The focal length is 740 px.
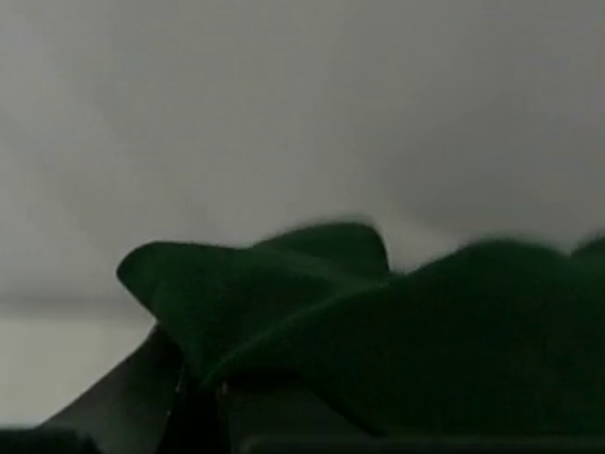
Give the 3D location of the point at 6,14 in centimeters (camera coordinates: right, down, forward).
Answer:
(-15.4, -11.1, 36.7)

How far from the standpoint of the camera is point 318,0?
0.330m

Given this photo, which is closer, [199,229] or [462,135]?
[462,135]

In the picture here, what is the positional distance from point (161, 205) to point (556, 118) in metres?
0.246

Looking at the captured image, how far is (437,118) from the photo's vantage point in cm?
37.6

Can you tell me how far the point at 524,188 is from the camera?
40.8cm

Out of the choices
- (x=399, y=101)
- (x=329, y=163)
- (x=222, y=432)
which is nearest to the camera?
(x=222, y=432)

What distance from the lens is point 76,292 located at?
2.014 ft

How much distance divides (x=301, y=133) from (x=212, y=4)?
9.1 centimetres

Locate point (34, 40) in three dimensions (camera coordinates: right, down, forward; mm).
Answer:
(-143, -100, 379)

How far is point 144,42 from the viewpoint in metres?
0.367

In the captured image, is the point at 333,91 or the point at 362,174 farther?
the point at 362,174

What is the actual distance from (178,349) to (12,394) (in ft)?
1.863

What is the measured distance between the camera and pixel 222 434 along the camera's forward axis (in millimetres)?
77

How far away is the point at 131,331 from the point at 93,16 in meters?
0.324

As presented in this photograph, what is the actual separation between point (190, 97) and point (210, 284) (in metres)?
0.278

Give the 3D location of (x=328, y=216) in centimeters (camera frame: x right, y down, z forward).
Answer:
(1.4, -0.7, 45.7)

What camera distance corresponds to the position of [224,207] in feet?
1.542

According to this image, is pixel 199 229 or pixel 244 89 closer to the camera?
pixel 244 89

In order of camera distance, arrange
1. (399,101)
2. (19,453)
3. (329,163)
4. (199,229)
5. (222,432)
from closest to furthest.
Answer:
(19,453) → (222,432) → (399,101) → (329,163) → (199,229)

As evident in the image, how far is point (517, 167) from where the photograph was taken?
395 millimetres

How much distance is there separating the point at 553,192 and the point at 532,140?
0.041 m

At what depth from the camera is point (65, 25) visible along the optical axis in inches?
14.41
